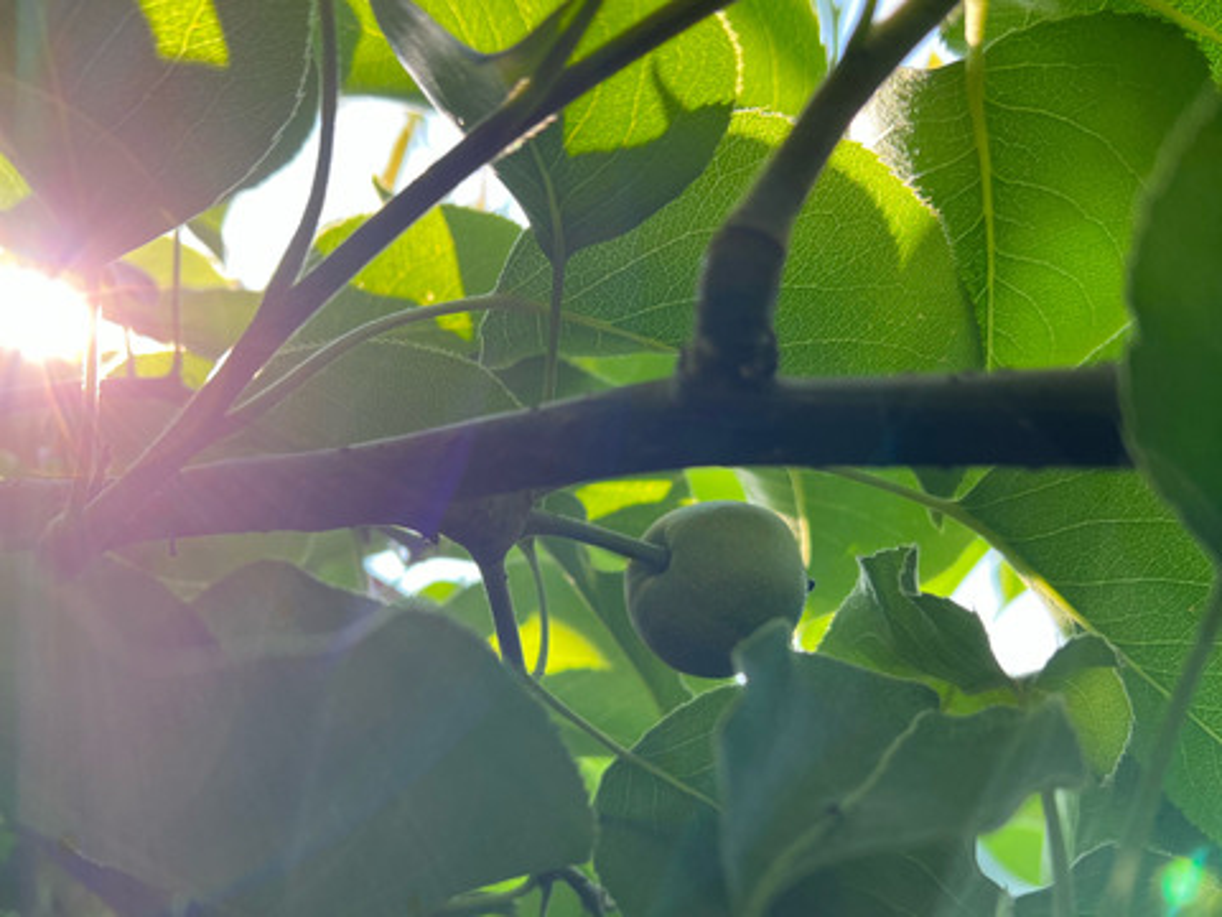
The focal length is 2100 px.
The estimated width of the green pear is 26 millimeters.
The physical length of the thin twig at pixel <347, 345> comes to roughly 50 millimeters.
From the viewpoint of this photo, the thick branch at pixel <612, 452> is 279 millimeters away.
